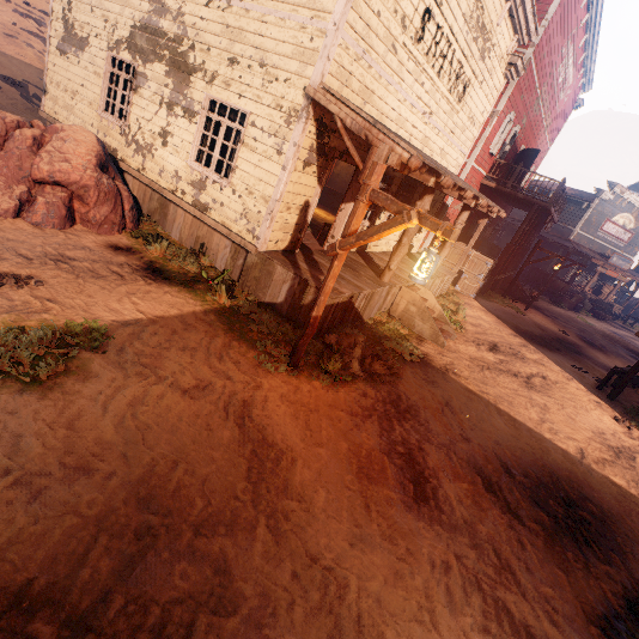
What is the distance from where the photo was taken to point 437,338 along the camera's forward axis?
10226mm

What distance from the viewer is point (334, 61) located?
6837 mm

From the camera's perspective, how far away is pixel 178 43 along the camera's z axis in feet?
27.5

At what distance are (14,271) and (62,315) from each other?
137 cm

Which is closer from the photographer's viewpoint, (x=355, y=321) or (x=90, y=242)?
(x=90, y=242)

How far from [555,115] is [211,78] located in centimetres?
2387

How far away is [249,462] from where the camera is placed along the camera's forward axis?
168 inches

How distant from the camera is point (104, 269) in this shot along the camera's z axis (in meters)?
6.77

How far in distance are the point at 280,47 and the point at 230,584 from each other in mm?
8204

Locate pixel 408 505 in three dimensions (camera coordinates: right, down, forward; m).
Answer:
(1.08, 2.28, 4.73)

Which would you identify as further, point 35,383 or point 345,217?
point 345,217

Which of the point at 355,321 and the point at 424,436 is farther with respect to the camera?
the point at 355,321

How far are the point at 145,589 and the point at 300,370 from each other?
13.0 feet

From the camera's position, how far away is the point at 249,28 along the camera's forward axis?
289 inches

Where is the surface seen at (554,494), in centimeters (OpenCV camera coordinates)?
(371, 279, 626)

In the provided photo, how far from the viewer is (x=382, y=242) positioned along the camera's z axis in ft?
42.6

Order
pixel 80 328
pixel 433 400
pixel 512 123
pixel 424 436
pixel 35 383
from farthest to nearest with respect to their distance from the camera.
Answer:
pixel 512 123
pixel 433 400
pixel 424 436
pixel 80 328
pixel 35 383

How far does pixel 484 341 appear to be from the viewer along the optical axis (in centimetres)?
1229

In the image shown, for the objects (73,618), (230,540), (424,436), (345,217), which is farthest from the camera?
(345,217)

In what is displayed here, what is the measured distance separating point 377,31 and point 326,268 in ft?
15.0

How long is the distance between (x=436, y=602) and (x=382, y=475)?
1488mm

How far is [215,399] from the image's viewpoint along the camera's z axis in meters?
4.97

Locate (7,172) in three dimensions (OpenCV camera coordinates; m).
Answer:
(-6.04, -2.83, 7.12)
